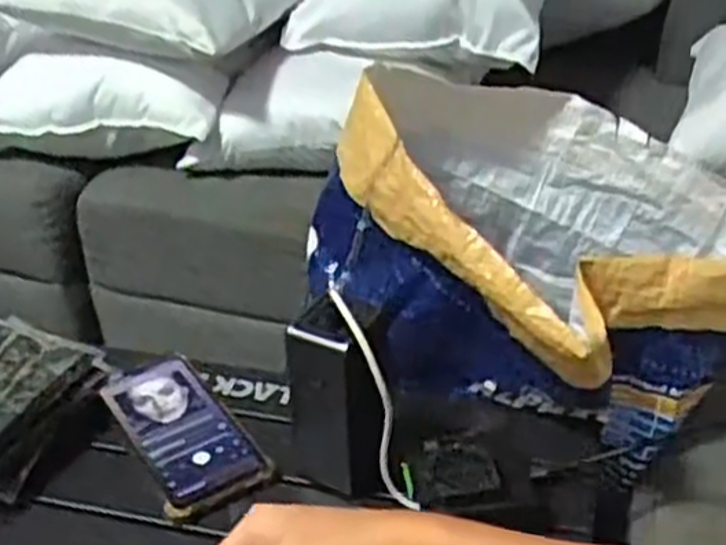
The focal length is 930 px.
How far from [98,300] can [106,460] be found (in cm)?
60.0

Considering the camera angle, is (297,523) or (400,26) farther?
(400,26)

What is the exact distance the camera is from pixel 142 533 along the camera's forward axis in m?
0.621

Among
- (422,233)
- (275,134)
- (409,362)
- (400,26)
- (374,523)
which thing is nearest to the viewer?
(374,523)

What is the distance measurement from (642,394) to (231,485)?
313 mm

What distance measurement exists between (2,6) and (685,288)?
0.889 meters

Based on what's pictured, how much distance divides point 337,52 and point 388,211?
1.737ft

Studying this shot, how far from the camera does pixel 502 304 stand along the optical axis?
0.605 metres

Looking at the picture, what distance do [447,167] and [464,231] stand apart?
0.624 ft

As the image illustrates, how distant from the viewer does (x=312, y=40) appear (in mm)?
1143

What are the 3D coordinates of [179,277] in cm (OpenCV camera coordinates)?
(-23.0, 0.6, 117.4)

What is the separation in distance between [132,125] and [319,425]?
1.724 ft

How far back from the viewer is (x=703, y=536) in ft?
2.221

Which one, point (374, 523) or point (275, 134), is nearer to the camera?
point (374, 523)

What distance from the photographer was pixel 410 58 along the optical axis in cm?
111.6

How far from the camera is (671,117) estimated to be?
5.077 ft

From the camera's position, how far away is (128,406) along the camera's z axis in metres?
0.715

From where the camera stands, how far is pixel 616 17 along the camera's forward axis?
1368 millimetres

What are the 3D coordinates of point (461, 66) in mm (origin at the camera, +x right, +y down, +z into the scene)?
(120, -251, 1131)

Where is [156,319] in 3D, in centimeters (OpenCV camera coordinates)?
(-27.2, 6.2, 123.1)

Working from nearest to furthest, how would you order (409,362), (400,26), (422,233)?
(422,233), (409,362), (400,26)

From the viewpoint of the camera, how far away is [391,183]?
0.638 m

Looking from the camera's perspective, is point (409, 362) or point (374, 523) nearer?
point (374, 523)
